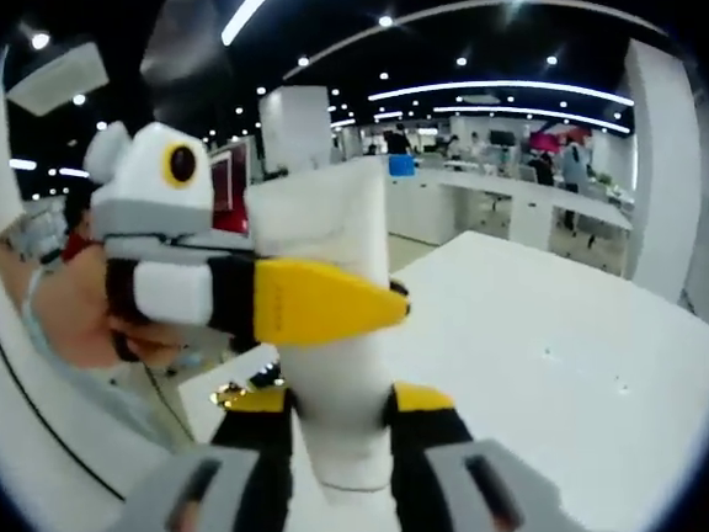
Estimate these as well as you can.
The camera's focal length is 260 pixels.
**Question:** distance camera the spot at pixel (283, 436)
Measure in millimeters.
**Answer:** Around 67 mm.

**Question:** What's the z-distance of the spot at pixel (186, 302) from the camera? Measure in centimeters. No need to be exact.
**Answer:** I'd say 7 cm.

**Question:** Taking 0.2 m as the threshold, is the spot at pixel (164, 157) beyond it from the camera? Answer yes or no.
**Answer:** No

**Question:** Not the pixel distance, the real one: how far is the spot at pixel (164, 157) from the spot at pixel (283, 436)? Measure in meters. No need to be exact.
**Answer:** I get 0.15 m.

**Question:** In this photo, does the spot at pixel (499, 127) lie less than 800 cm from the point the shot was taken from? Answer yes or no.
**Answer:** Yes

